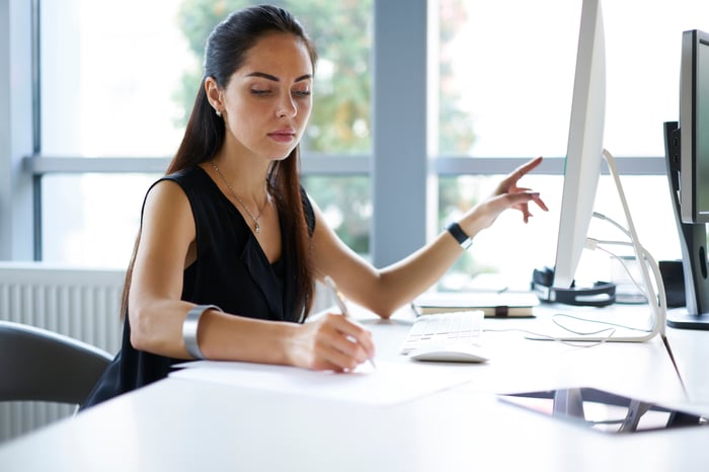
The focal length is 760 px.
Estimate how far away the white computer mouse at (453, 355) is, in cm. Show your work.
Endpoints: (409, 355), (488, 358)
Real span ≈ 13.2 cm
Span in pixels = sqrt((488 - 409)^2 + (358 - 355)^2) = 79 px
Depth = focal length * real span / span in pixels = 760 * 13.2 / 79 = 127.0 cm
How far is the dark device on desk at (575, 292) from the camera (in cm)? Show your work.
Endpoints: (531, 281), (616, 298)
Real span ≈ 22.6 cm
Span in pixels = sqrt((616 - 531)^2 + (298 - 281)^2) = 87 px
Depth = focal length * real span / span in pixels = 760 * 22.6 / 87 = 197.4 cm
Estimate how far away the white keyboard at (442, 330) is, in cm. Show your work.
Endpoints: (406, 337), (483, 327)
Real span ≈ 15.4 cm
Span in pixels = sqrt((483 - 406)^2 + (337 - 327)^2) = 78 px
Depth = focal length * real span / span in pixels = 760 * 15.4 / 78 = 150.1 cm
